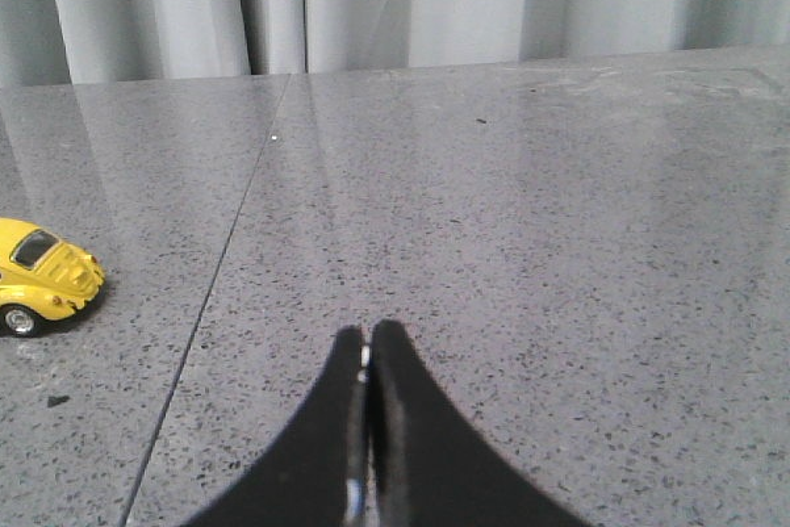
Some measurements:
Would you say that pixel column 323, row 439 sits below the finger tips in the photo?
yes
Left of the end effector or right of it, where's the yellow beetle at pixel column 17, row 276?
left
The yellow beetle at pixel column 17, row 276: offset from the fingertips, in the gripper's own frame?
14.9 cm left, then 5.6 cm down, then 14.4 cm forward
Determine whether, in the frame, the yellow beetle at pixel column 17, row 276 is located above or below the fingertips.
above
